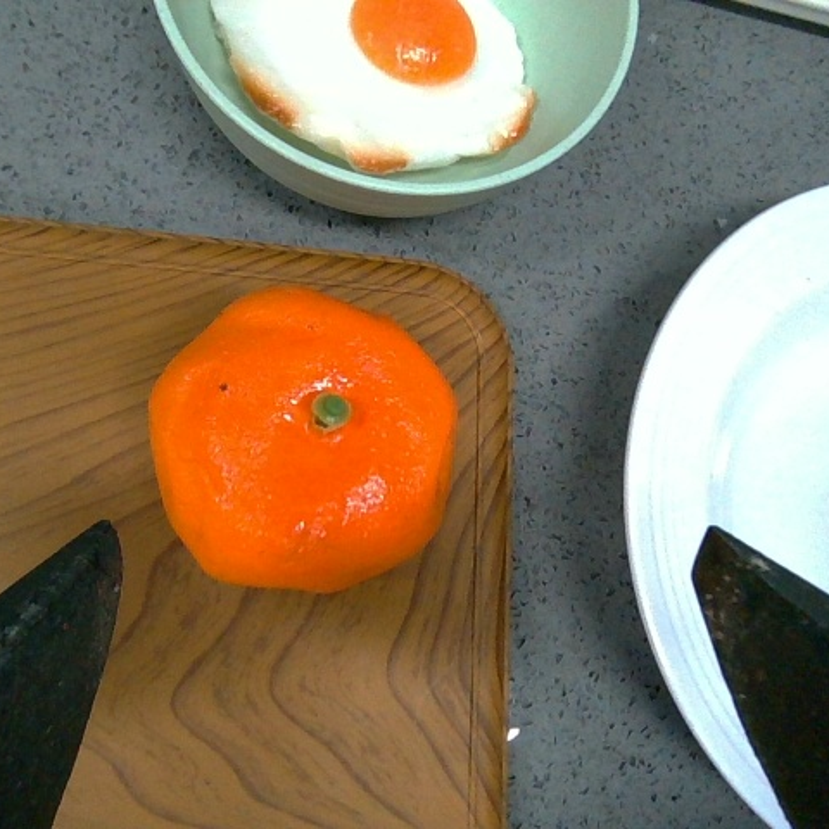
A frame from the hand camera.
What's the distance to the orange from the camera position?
The camera sees the orange at a depth of 14.1 centimetres.
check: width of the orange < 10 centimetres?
yes
